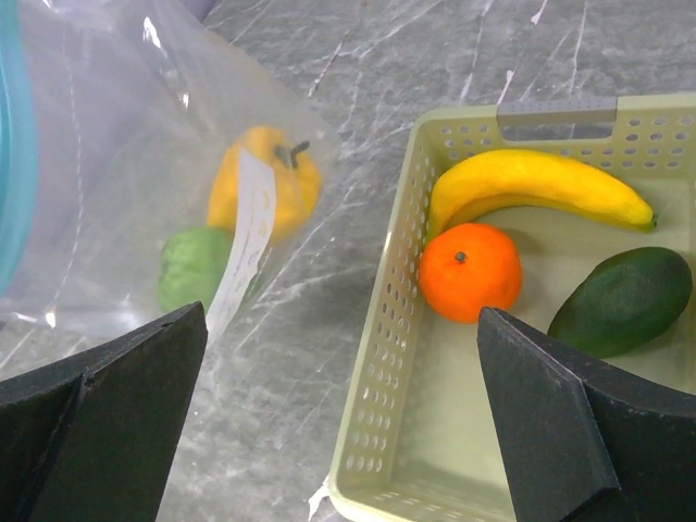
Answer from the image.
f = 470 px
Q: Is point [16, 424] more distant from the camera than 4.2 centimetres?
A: yes
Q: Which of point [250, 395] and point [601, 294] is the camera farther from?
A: point [250, 395]
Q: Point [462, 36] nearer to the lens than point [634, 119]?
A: no
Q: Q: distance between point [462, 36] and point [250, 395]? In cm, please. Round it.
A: ~43 centimetres
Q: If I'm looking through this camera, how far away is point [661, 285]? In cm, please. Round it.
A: ~28 centimetres
